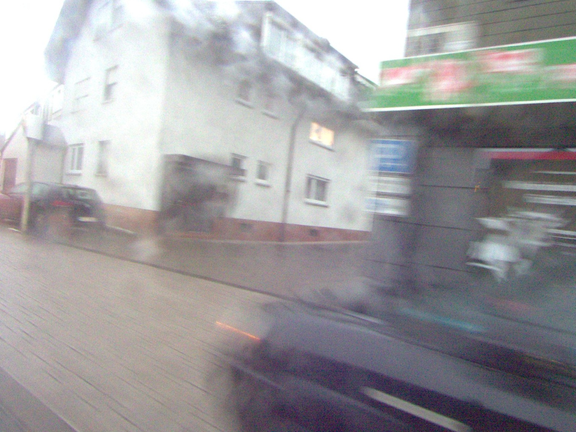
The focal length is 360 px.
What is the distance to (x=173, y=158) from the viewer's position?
1163cm

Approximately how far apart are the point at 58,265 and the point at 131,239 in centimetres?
394

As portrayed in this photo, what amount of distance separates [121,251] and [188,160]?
3851 mm

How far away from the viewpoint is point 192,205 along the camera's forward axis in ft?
41.7

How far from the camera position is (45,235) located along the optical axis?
33.6ft

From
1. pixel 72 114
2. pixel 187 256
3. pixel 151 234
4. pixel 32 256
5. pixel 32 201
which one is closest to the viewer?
pixel 32 256

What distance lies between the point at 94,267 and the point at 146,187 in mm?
5337

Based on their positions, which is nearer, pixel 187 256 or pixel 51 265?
pixel 51 265

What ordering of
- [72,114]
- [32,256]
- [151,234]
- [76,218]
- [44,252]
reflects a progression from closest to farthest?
[32,256] < [44,252] < [76,218] < [151,234] < [72,114]

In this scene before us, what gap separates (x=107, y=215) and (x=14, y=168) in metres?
10.5

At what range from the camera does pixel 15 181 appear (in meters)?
17.2

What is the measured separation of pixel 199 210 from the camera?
12955mm

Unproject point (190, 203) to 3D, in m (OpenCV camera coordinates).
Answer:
(-3.41, -0.40, 12.68)

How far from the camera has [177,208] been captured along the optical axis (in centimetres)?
1236

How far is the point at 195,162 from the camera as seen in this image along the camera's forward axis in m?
12.2

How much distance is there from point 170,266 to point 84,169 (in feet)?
34.6

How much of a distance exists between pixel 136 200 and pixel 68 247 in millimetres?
3941

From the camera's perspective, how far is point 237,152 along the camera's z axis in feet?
45.3

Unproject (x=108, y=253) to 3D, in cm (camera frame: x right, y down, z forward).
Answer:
(-415, 84, 849)

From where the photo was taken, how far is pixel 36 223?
10585mm

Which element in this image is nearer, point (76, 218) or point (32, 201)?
point (32, 201)

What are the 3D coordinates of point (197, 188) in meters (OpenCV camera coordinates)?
(-3.19, -0.94, 12.81)

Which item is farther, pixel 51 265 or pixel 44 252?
pixel 44 252
